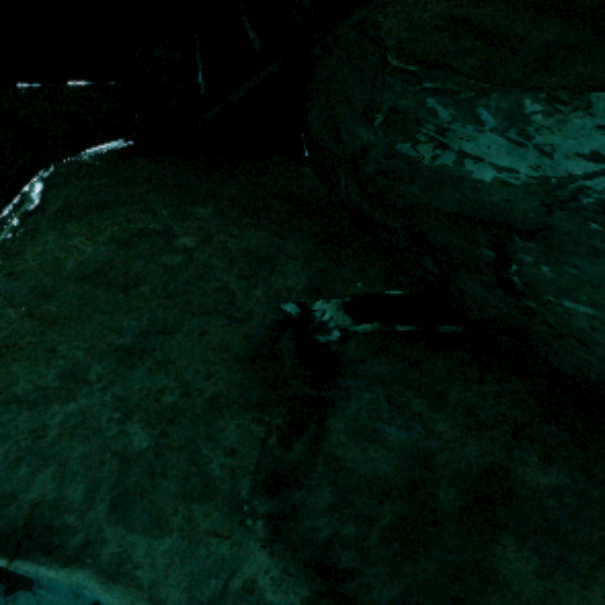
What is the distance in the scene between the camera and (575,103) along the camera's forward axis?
69.5 inches

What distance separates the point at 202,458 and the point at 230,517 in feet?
0.64

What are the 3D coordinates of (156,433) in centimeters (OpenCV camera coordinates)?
(-41, 36, 182)

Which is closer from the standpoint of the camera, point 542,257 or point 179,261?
point 542,257

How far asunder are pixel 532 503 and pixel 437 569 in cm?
32

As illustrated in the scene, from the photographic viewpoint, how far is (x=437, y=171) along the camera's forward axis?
83.3 inches

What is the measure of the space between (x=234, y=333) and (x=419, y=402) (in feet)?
1.98

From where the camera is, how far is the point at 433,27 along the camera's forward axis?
2319 millimetres

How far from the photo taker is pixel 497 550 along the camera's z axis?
1.59 metres

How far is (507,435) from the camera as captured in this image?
6.21 feet

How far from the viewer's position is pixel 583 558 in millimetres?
1582

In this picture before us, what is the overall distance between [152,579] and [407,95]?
61.4 inches

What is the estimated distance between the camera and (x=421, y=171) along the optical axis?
2162 millimetres

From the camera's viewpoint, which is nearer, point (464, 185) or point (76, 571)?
point (76, 571)

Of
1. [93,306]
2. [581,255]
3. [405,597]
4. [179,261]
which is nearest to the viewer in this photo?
[405,597]

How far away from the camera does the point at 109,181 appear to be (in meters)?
3.02

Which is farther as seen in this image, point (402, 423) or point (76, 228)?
point (76, 228)

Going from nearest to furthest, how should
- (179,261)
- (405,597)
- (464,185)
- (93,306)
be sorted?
(405,597) → (464,185) → (93,306) → (179,261)

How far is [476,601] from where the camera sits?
1.48m

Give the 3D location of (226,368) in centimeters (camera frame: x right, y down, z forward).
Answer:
(-24, 20, 202)

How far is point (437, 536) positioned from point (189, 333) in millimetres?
962

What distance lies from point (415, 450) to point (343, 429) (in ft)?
0.64

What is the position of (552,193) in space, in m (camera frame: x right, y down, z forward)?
(0.67, -0.30, 1.88)
